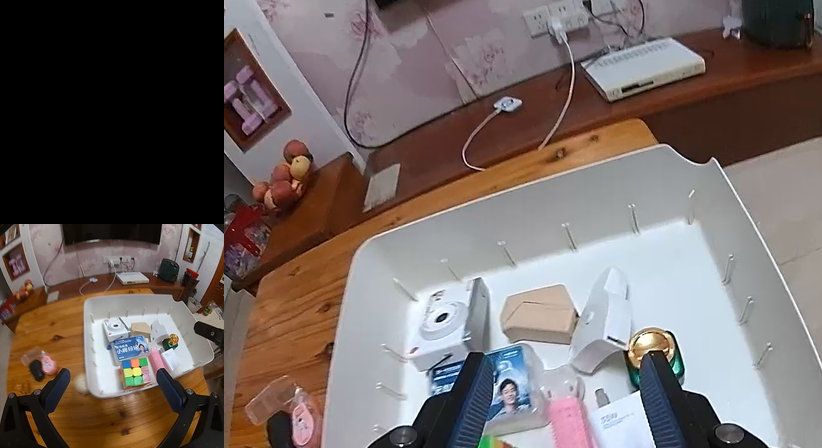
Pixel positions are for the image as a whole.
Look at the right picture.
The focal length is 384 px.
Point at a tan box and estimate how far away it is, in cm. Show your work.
Location: (536, 313)
Edge pixels: (500, 311), (578, 315)
Apparent size = sqrt((578 - 500)^2 + (315 - 311)^2) = 78 px
Actual size: about 6.2 cm
Distance = focal length * actual size / apparent size = 384 * 6.2 / 78 = 30.5 cm
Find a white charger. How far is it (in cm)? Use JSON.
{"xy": [627, 437], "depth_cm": 21.9}
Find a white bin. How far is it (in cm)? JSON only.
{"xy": [778, 320], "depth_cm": 20.4}
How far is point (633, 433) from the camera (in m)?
0.220
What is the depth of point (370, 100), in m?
1.107
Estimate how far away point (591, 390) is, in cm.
27.3
